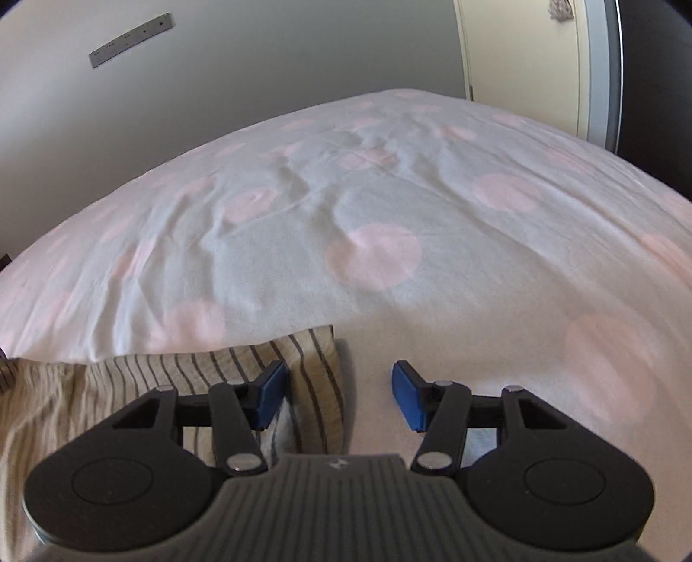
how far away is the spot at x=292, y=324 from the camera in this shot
Looks like 20 centimeters.
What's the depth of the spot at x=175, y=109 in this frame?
Maybe 122 centimeters.
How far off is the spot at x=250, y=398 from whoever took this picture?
It's about 10 centimeters away.
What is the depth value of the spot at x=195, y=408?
The camera is 8 centimeters from the spot at x=195, y=408.
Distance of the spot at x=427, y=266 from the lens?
21 centimeters or so.
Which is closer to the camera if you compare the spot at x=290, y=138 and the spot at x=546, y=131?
Looks like the spot at x=546, y=131.
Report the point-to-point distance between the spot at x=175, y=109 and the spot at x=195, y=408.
My estimate is 162 centimeters.
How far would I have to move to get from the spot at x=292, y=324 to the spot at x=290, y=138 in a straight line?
That's roughly 43 centimeters.
